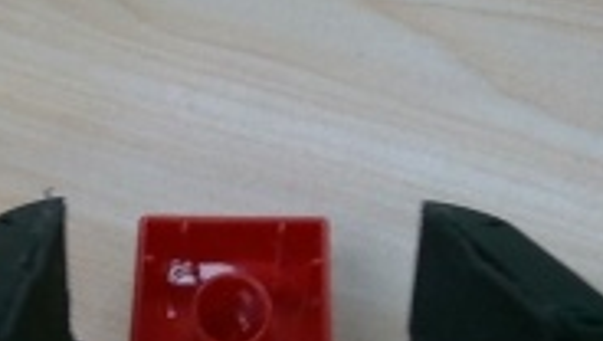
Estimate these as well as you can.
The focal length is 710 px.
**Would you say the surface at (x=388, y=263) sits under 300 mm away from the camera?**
Yes.

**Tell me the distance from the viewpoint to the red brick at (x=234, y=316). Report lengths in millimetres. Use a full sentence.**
Along the camera's viewing axis, the red brick at (x=234, y=316) is 106 mm out.

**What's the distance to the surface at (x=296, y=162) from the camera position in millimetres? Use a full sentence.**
Relative to the camera, the surface at (x=296, y=162) sits at a depth of 151 mm.

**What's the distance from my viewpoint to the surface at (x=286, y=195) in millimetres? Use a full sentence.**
The z-distance from the camera to the surface at (x=286, y=195) is 148 mm.

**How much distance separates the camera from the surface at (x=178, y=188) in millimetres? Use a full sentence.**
The depth of the surface at (x=178, y=188) is 147 mm.

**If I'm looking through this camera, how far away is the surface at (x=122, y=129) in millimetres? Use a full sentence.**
Relative to the camera, the surface at (x=122, y=129) sits at a depth of 153 mm.

